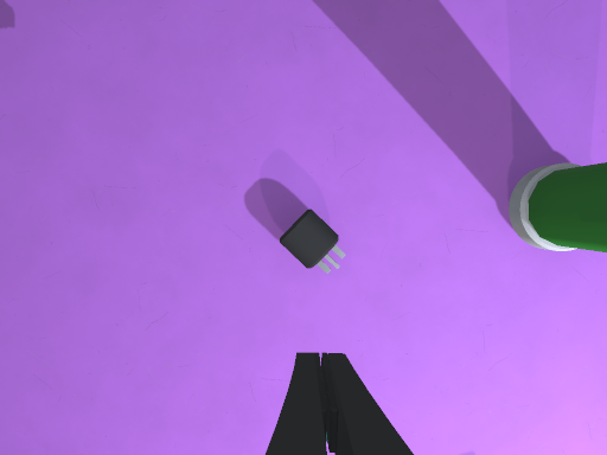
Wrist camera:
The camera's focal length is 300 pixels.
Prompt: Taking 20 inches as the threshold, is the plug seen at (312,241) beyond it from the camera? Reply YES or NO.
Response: NO

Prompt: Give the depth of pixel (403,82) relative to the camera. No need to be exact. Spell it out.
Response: Thirteen inches

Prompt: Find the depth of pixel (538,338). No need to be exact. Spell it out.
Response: Thirteen inches

